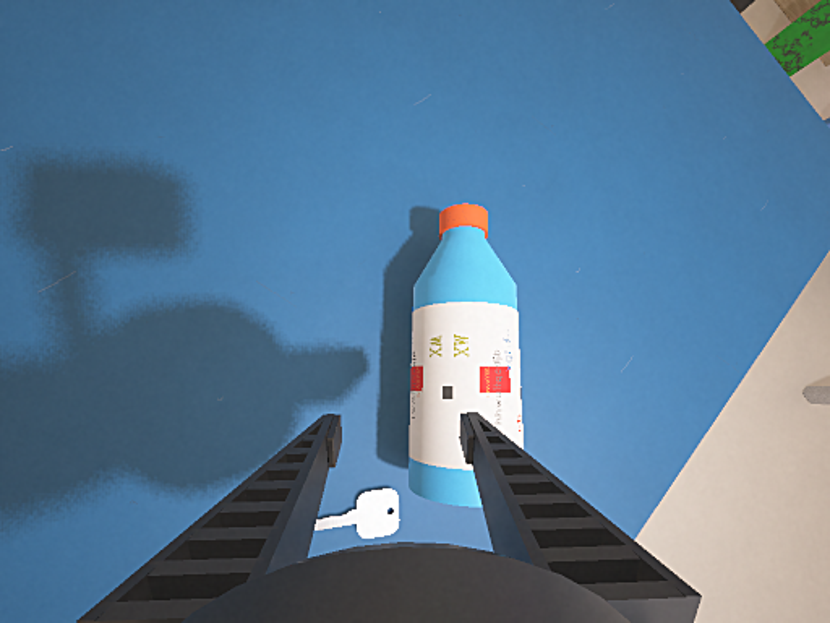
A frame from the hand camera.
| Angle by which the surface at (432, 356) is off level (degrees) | 56° |
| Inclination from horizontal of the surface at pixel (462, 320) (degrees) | 24° |
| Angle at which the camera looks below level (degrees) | 71° |
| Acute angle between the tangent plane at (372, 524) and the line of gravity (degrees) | 90° |
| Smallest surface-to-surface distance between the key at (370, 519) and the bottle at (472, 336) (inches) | 0.6 inches |
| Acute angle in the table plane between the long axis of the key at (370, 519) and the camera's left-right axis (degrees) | 4° |
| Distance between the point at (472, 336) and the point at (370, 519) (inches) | 4.6 inches |
